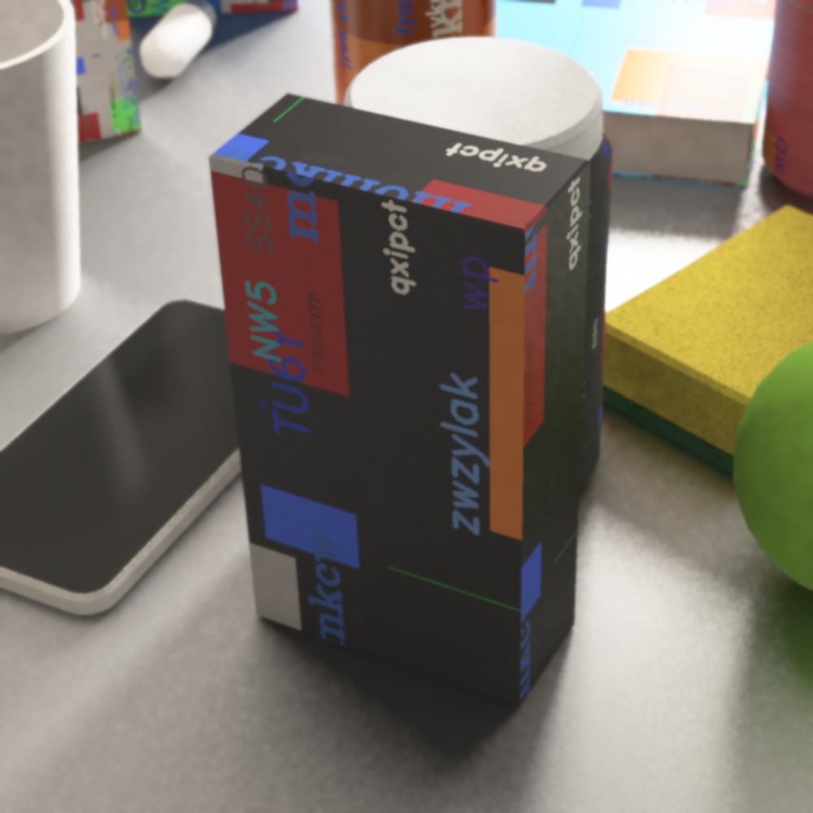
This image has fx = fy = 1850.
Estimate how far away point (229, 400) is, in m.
0.629
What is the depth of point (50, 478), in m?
0.598
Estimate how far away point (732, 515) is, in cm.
58.6
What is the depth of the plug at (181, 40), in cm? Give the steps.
True span ≈ 2.1 cm
Edge pixels: (161, 22), (195, 53)
Apparent span = √((195 - 161)² + (53 - 22)²) = 46 px
Depth = focal length × true span / apparent span = 1850 × 2.1 / 46 = 84.5 cm
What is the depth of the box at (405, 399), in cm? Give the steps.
True span ≈ 9.4 cm
Edge pixels: (233, 394), (581, 406)
Apparent span = √((581 - 233)² + (406 - 394)²) = 348 px
Depth = focal length × true span / apparent span = 1850 × 9.4 / 348 = 50.0 cm
